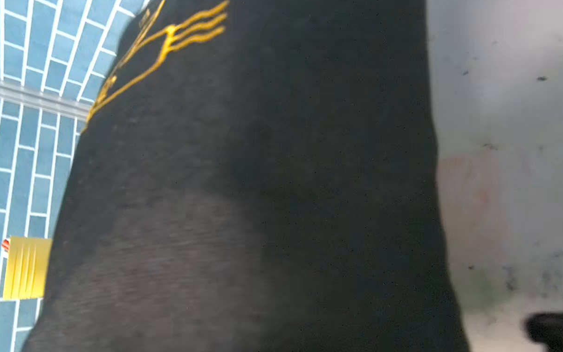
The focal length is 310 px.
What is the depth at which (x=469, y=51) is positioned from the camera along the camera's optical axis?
16.4cm

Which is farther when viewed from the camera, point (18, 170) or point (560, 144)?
point (18, 170)

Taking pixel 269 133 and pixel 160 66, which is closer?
pixel 269 133

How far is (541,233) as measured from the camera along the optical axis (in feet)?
0.435

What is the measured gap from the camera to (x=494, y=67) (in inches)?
6.14

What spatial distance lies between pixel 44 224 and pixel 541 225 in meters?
0.880

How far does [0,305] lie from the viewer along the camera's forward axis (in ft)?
1.931

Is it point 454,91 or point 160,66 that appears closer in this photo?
point 160,66

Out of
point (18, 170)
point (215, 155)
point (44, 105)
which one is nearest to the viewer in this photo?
point (215, 155)

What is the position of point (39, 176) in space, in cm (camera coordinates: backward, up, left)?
(-70.3, 0.0, 60.4)

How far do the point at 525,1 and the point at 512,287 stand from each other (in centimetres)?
10.9

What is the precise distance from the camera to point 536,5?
151mm

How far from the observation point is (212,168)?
0.076 m

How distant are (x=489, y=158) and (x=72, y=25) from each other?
0.694 m

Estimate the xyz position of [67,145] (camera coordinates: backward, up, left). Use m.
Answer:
(-0.767, 0.077, 0.568)

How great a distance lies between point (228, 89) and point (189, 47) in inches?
0.90

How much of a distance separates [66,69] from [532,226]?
2.727ft

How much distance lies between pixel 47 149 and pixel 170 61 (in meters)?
0.848

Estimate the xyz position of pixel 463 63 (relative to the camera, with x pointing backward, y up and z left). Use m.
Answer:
(-0.165, 0.047, -0.081)

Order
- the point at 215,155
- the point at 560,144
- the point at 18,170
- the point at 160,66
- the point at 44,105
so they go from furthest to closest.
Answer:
the point at 44,105
the point at 18,170
the point at 560,144
the point at 160,66
the point at 215,155

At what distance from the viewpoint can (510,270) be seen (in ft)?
0.447

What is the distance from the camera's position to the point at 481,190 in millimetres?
149

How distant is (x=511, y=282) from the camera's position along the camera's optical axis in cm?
13.5
